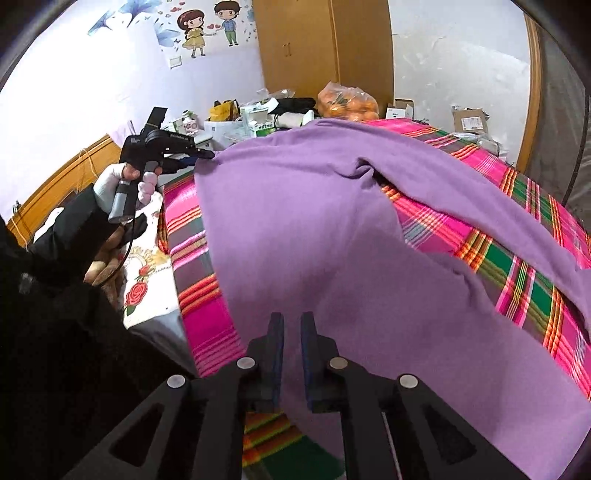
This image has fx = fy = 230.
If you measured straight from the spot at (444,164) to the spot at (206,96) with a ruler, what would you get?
around 1.662m
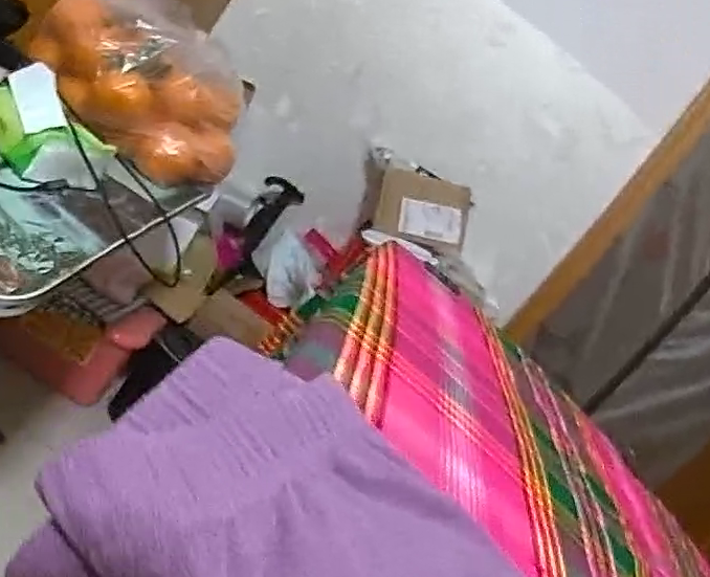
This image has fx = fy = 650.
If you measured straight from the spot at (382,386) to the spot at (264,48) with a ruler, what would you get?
around 1.287m
